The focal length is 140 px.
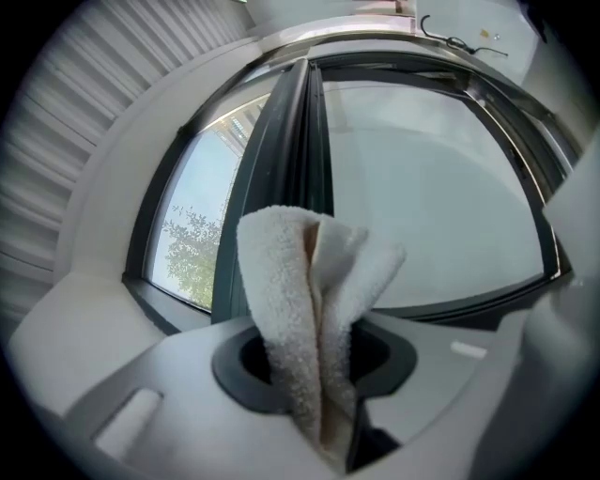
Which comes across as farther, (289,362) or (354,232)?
(354,232)

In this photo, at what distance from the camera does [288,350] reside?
6.5 cm

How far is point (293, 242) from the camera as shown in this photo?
8.0 cm

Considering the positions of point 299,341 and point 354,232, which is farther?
point 354,232

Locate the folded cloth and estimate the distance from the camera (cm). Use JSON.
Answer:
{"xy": [300, 282], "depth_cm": 7.5}

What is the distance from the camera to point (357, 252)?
0.295 ft

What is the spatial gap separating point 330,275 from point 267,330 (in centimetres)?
4.8

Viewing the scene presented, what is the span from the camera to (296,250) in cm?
7.9

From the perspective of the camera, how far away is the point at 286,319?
69mm

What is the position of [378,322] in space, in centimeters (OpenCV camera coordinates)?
(4.6, 4.9, 7.0)

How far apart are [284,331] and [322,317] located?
2.4cm

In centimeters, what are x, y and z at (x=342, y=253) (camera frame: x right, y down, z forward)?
(2.7, 0.9, 8.9)

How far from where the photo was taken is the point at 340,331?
74mm

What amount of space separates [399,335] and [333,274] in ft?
0.166

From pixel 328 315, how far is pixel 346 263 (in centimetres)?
3.4

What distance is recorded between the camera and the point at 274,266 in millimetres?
74

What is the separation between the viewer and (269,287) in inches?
2.83
